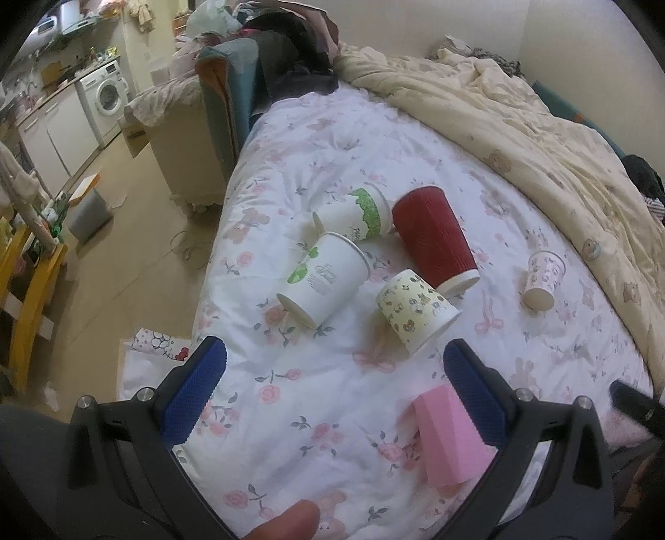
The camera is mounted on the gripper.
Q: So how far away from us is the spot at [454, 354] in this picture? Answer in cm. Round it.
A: 10 centimetres
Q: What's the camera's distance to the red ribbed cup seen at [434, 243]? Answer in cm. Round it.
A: 28 centimetres
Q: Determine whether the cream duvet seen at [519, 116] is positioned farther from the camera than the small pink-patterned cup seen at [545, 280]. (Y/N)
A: Y
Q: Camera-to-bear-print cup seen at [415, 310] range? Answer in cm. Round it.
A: 22 centimetres
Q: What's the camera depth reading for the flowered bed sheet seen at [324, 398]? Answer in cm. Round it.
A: 22 centimetres
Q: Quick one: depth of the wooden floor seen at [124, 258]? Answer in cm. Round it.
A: 84 centimetres
